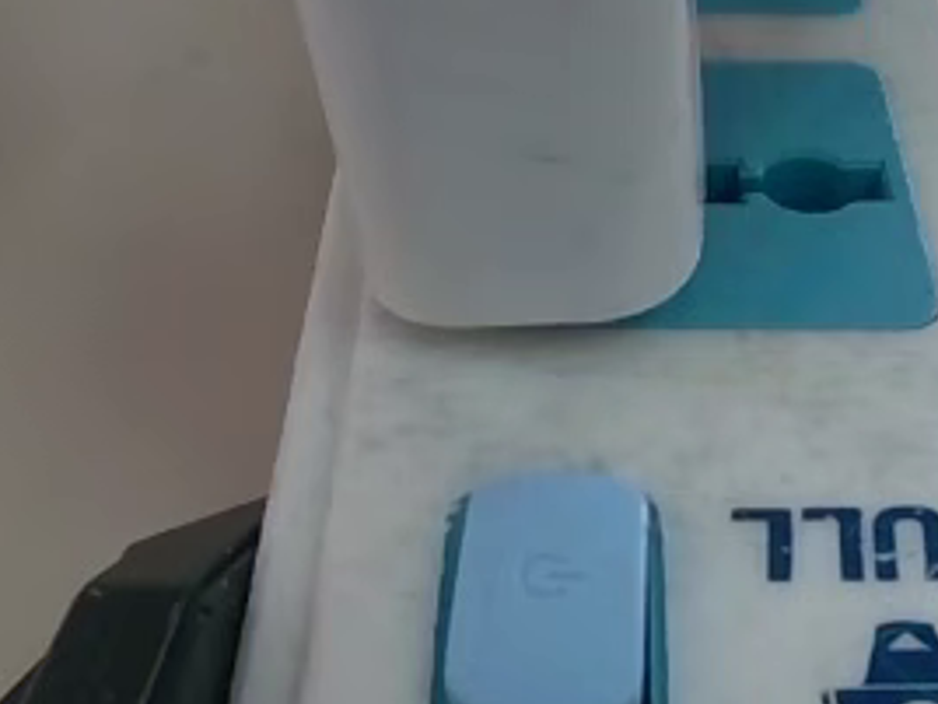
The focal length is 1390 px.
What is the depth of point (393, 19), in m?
0.079
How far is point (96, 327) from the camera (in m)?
0.138
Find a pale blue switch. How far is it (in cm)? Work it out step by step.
Pixel: (544, 663)
Endpoints: (449, 614), (644, 625)
Apparent span = √((644 − 449)² + (625 − 614)²) = 195 px
Physical span ≈ 1.1 cm
Distance = focal length × physical span / apparent span = 1390 × 1.1 / 195 = 7.8 cm
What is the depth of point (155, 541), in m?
0.089
